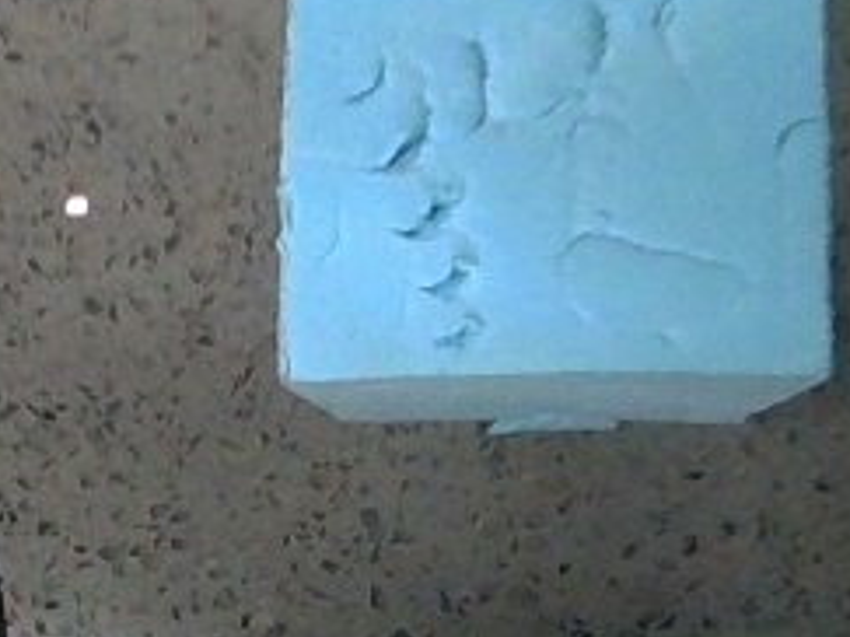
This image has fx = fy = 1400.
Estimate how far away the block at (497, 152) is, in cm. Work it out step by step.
Real size ≈ 5.8 cm
Edges: (281, 152), (830, 152)
Size in the image = 830 - 281 = 549 px
Depth = focal length * real size / size in the image = 1400 * 5.8 / 549 = 14.8 cm
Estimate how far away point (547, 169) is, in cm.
14.8
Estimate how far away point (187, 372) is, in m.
0.206
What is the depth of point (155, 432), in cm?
20.5
